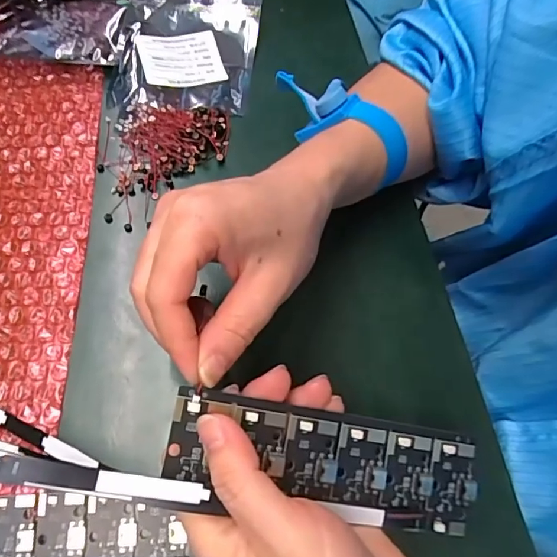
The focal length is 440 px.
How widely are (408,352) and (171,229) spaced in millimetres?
157

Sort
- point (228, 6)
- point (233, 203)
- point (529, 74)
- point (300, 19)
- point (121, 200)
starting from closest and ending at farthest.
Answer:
point (233, 203) < point (529, 74) < point (121, 200) < point (228, 6) < point (300, 19)

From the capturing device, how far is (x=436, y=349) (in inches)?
10.01

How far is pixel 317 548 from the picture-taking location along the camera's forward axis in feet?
0.459

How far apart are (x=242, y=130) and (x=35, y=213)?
145 mm

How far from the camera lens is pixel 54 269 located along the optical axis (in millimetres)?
236

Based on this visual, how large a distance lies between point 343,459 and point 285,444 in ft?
0.086

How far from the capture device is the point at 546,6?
192 mm

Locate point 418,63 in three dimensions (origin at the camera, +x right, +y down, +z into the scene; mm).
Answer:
(71, -115, 244)

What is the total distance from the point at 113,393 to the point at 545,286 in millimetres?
232

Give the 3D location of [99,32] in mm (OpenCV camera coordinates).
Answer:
(-133, -182, 295)

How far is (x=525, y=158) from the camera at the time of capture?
20.4 cm

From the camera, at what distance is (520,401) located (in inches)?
10.43

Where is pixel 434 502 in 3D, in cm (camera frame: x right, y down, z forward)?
(6.0, 9.1, 20.3)

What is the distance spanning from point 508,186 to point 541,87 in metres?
0.041

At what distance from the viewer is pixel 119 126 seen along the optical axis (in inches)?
10.87

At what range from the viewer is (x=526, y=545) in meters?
0.220

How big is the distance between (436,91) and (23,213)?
0.242m

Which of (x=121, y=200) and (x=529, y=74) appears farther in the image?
(x=121, y=200)

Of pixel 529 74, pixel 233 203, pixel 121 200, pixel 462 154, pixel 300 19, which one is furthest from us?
pixel 300 19

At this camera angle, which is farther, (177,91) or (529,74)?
(177,91)

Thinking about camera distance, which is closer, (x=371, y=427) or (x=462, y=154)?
(x=371, y=427)

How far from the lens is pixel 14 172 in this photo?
0.850 ft
